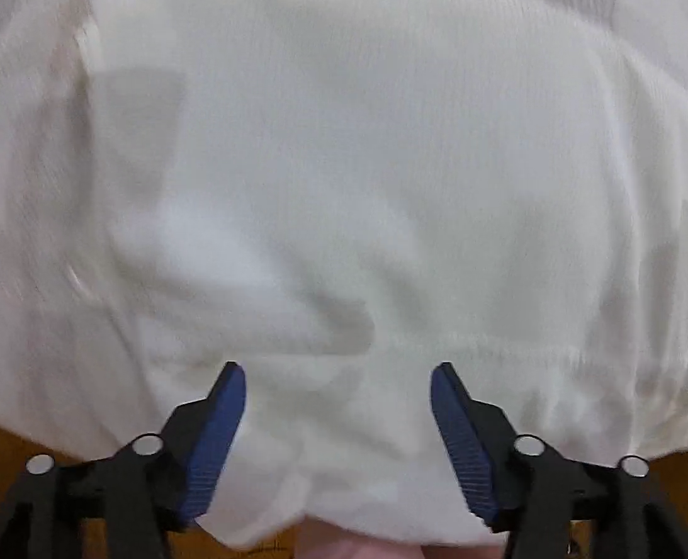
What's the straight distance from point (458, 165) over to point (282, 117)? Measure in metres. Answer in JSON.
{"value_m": 0.111}
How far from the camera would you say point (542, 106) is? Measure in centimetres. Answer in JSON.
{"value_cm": 22.6}
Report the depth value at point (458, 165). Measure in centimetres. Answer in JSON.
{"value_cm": 22.8}
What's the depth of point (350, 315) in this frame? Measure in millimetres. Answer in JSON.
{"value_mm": 222}
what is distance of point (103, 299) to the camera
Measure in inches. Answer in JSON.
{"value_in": 8.4}
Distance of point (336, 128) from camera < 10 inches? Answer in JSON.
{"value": true}
